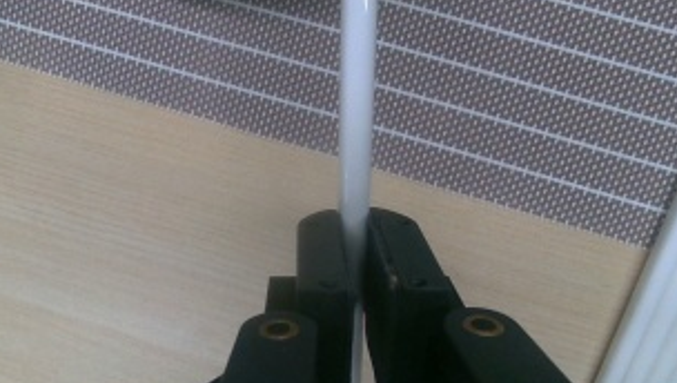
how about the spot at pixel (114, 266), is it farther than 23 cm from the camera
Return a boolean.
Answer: false
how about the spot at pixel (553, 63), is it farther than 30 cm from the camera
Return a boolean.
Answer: false
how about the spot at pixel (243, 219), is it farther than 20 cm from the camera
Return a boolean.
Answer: false
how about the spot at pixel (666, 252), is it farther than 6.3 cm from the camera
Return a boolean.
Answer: true
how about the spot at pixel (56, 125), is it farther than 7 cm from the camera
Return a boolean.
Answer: true
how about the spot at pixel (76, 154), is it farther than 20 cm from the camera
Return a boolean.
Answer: false
